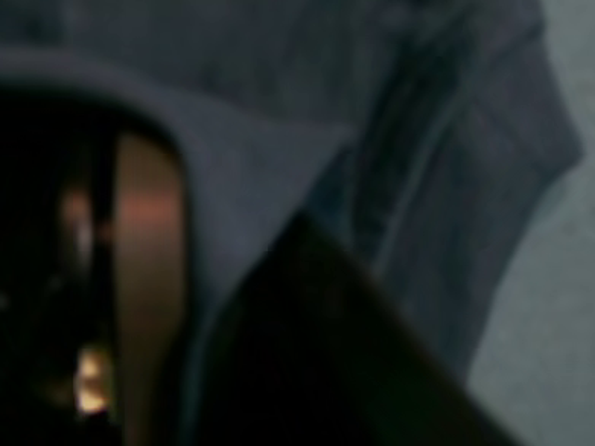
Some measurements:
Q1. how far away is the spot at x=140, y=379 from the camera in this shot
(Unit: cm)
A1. About 9.3 centimeters.

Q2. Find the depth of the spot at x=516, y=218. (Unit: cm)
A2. About 13.8 centimeters.

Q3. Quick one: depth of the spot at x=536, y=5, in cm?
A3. About 14.5 centimeters.

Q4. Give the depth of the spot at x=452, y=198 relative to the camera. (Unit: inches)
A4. About 5.2 inches.

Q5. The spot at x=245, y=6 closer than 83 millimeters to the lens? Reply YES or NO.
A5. NO.

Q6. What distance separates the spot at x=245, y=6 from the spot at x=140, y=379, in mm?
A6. About 67 millimeters.

